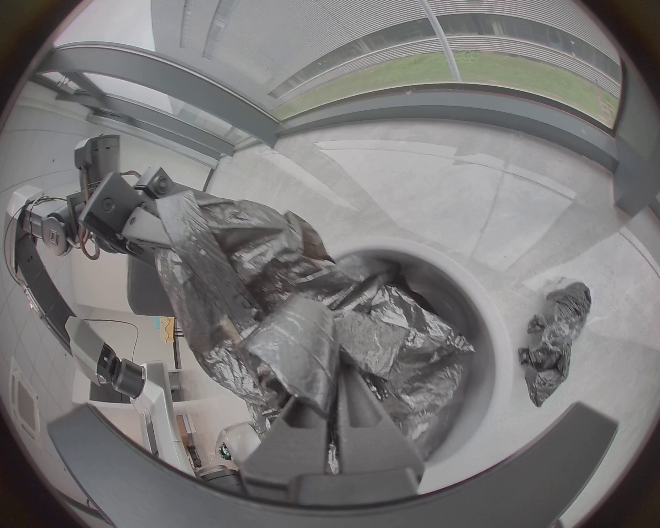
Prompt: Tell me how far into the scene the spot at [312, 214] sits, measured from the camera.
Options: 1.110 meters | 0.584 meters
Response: 0.584 meters

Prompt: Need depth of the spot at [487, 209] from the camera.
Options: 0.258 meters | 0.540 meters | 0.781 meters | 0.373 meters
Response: 0.258 meters

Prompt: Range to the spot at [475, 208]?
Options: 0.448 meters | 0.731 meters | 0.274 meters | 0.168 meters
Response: 0.274 meters

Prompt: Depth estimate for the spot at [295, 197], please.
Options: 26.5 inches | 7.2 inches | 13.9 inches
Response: 26.5 inches

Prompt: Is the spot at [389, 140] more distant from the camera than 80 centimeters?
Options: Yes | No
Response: No

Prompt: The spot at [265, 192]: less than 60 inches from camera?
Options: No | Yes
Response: Yes

